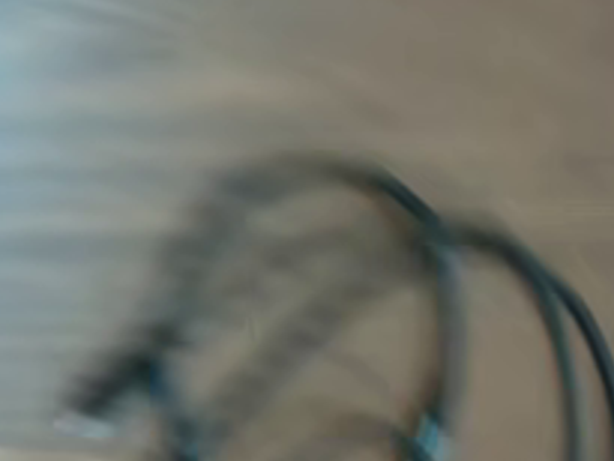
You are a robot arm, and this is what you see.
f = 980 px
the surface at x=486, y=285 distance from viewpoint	36.1 centimeters.
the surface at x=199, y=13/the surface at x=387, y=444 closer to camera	The surface at x=199, y=13.
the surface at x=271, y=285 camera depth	30.5 centimeters.
